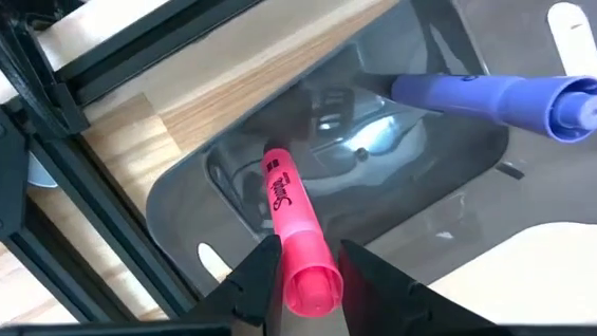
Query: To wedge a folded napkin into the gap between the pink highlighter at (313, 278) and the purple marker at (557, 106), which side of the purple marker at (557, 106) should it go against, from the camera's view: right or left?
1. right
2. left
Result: 2.
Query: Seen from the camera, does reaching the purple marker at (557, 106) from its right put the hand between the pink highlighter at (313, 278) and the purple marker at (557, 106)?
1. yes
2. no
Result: 2.
